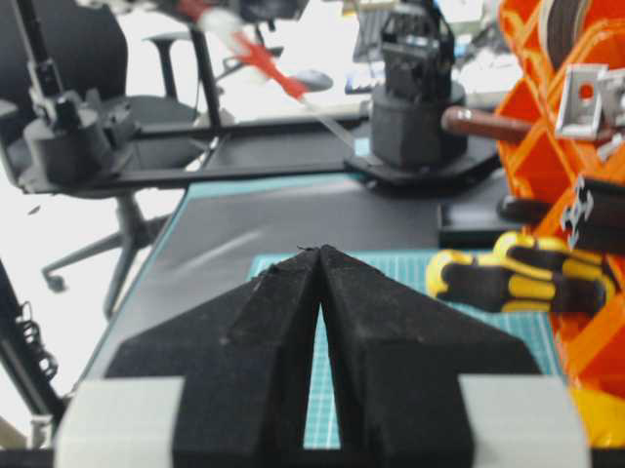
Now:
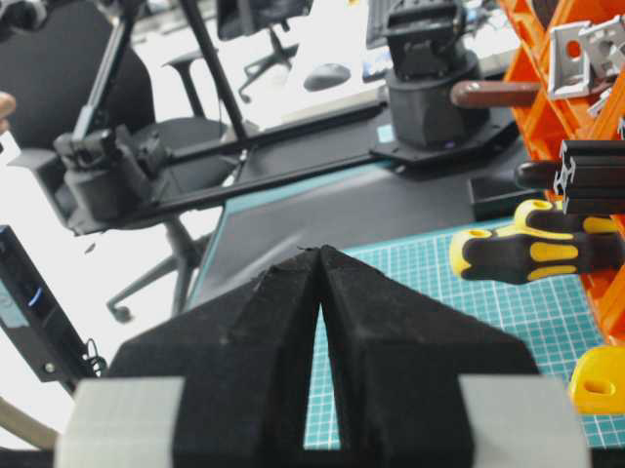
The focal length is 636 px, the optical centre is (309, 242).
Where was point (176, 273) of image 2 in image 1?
[119, 250]
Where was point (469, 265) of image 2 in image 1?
[445, 288]
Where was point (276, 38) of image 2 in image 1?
[261, 37]
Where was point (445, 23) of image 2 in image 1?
[439, 51]
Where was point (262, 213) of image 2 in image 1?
[225, 203]
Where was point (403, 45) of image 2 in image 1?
[395, 63]
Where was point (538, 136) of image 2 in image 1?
[522, 174]
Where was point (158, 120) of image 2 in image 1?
[128, 93]
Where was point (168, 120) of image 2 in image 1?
[137, 95]
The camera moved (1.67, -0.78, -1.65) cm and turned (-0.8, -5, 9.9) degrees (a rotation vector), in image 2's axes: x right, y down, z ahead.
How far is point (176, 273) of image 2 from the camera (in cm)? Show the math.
Match in image 1: (119, 250)
Lens distortion: small
Corrected for the turn = (119, 250) rotated by (0.8, 5, -9.9) degrees = (181, 268)
Parallax in x = 181 − 176 = 5 px, too small to triangulate
Depth ≈ 183.0 cm
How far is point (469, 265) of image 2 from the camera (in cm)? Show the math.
Match in image 1: (445, 288)
Lens distortion: small
Corrected for the turn = (445, 288) rotated by (0.8, 5, -9.9) degrees = (509, 251)
Parallax in x = 509 − 469 = 40 px
Pixels from centre = 509 − 309 = 200 px
Depth = (focal length × move right − pixels from centre × move ahead) / parallax = (636 × 1.67 − 200 × (-1.65)) / 40 = (1062.12 − (-330)) / 40 = 1392.12 / 40 = 34.8 cm
